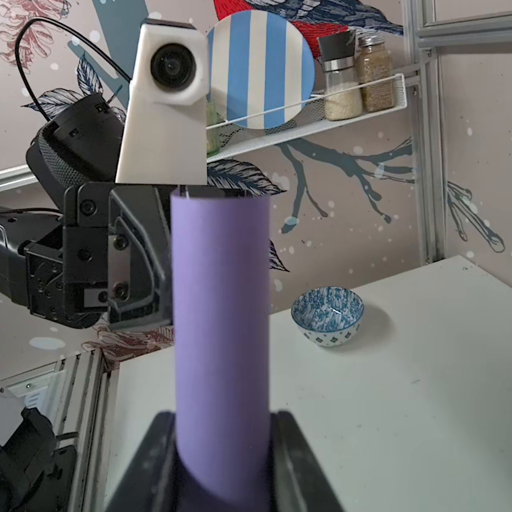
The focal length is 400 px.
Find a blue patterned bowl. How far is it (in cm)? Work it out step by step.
Position in the image: (327, 310)
Endpoints: (303, 333), (357, 295)
Size in the image = √((357 − 303)² + (333 − 295)²) = 66 px
True size ≈ 11.2 cm
Distance = focal length × true size ÷ size in the image = 400 × 11.2 ÷ 66 = 67.9 cm
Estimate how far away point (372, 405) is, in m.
0.556
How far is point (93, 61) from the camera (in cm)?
67.6
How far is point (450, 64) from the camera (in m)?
0.725
